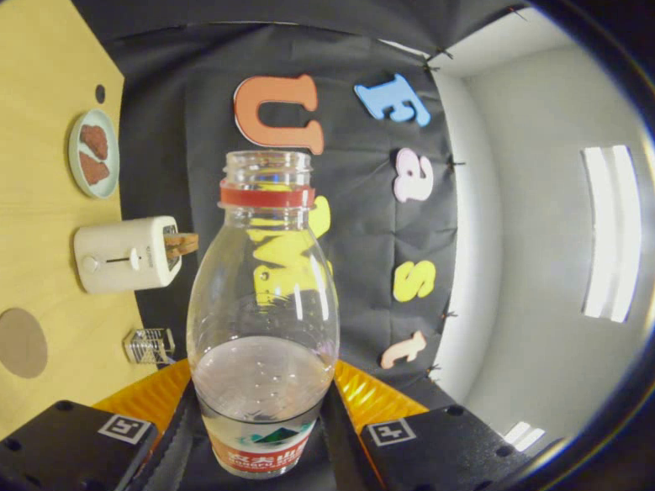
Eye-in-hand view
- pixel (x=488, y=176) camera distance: 61.9 in
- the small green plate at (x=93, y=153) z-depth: 14.8 in
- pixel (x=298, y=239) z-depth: 3.6 in
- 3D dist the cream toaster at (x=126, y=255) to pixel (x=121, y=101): 24.6 in
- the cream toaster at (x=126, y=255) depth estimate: 13.1 in
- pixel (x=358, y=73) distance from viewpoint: 36.0 in
